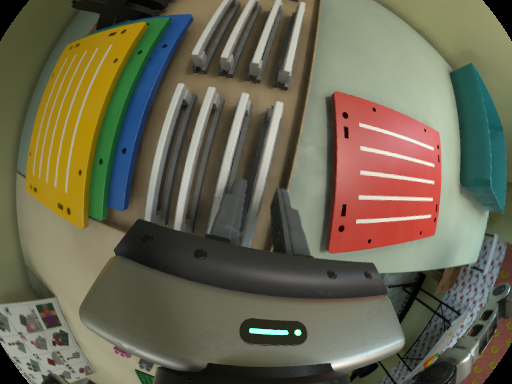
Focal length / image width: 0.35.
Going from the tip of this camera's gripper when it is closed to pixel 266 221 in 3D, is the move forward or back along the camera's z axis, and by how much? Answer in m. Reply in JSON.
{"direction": "forward", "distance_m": 0.045}

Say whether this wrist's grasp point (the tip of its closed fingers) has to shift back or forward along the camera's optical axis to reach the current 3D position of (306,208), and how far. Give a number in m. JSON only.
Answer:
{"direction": "forward", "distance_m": 0.051}

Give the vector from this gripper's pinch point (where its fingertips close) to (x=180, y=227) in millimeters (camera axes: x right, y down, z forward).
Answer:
(-73, 32, 1)

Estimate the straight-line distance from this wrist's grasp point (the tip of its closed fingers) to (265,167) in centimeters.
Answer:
2.3

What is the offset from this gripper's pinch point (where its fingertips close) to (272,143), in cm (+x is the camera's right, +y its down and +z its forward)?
(1.2, -4.4, 0.1)

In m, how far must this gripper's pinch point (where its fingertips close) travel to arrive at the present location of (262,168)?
0.022

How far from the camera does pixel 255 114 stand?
0.615 ft

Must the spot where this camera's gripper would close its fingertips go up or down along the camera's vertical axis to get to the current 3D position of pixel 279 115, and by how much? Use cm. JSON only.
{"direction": "up", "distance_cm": 7.1}

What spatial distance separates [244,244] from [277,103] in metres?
0.134

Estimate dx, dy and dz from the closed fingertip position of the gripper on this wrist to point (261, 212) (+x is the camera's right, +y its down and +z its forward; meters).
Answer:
(0.004, 0.021, 0.044)

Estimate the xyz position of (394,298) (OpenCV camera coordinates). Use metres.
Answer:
(1.363, 1.048, 1.164)

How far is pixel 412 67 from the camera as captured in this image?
20.3cm

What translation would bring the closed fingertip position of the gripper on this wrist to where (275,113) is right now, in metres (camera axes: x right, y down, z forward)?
(0.015, -0.073, -0.001)

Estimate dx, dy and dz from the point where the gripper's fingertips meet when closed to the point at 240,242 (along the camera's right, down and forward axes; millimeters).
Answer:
(-18, 48, 16)

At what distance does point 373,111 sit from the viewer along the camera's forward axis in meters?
0.186

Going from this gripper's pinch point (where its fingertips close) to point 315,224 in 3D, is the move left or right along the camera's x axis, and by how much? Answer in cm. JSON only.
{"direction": "right", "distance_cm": 7.0}

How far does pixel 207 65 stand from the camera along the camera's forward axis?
0.169 meters

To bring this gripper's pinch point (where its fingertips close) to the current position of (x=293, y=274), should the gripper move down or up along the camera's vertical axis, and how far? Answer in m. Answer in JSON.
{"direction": "down", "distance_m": 0.028}
